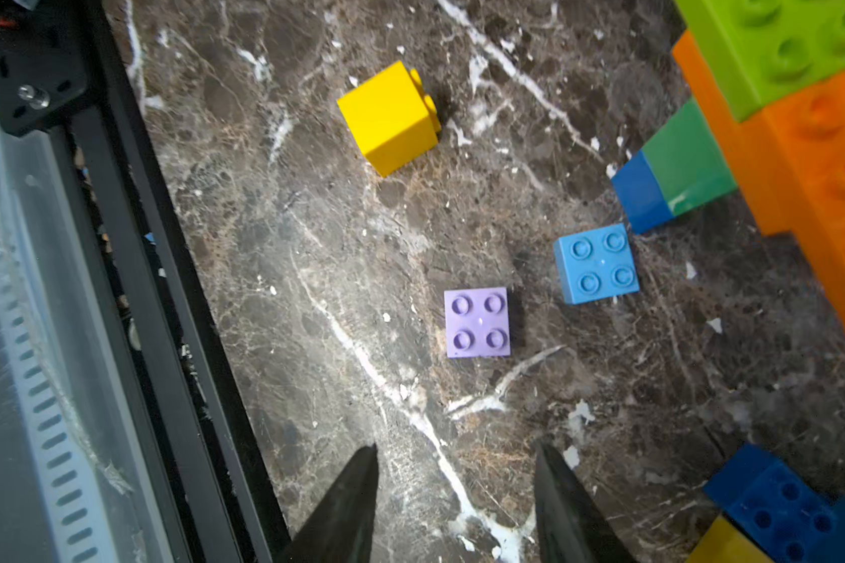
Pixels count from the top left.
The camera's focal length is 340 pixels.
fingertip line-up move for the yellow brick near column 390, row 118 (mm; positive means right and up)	(-32, 75)
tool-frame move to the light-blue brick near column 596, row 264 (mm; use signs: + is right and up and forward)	(70, 16, 87)
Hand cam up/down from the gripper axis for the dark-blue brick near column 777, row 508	down
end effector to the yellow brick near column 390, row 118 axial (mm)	122
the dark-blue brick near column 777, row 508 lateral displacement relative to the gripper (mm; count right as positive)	143
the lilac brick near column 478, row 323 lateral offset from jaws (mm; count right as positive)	13
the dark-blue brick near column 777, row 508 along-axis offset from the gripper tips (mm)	27
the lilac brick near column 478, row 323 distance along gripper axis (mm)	78
